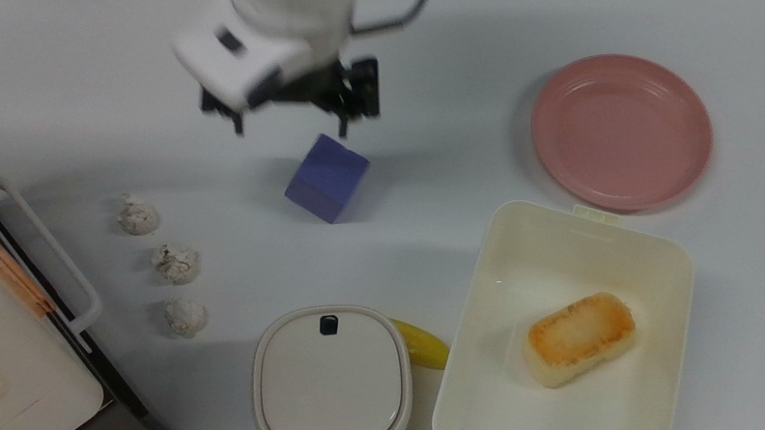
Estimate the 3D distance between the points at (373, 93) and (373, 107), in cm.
2.5
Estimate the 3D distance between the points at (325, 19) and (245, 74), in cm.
6.5
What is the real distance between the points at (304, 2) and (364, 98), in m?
0.18
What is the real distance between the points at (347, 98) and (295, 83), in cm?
10.9
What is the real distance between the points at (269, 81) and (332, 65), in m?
0.07
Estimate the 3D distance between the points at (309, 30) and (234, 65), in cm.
5.6
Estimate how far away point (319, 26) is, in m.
0.58
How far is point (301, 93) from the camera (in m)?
0.67
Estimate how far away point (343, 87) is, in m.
0.75
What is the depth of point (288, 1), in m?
0.55
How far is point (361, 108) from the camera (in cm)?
75.3
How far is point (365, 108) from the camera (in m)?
0.74
